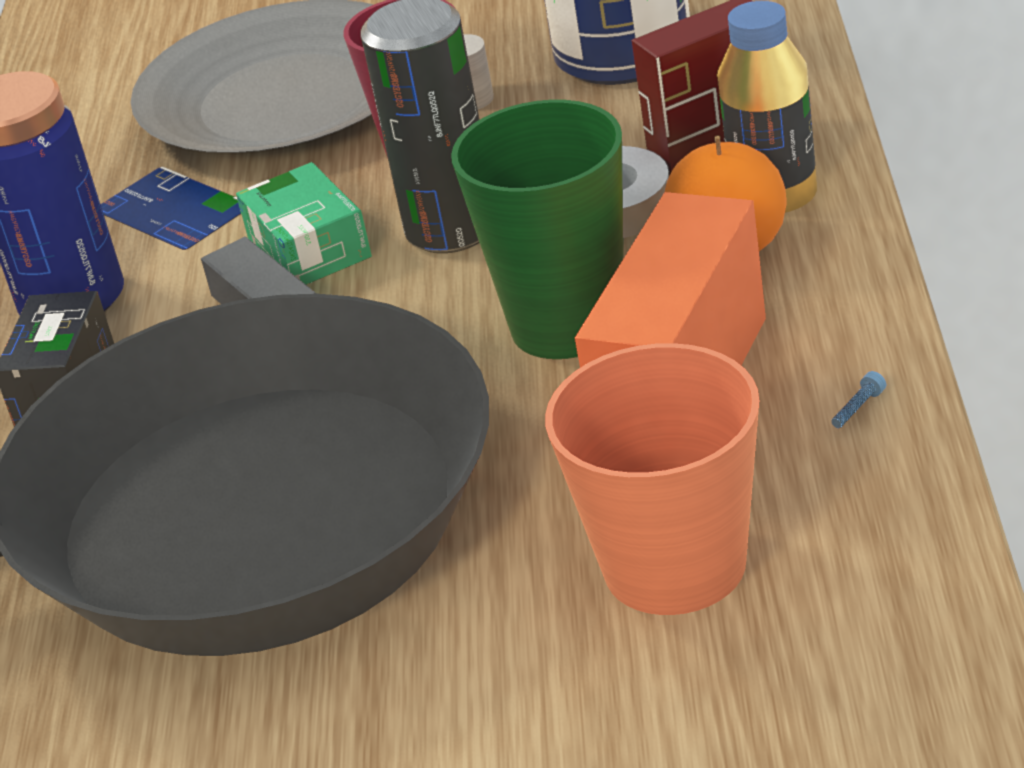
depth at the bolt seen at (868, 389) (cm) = 106.8
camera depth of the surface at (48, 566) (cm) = 104.0
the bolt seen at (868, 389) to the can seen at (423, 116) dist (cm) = 28.1
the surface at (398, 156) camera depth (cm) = 119.8
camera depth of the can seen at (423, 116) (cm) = 117.5
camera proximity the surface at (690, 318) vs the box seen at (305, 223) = surface at (690, 318)
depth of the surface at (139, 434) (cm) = 113.1
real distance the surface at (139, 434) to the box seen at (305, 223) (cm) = 16.2
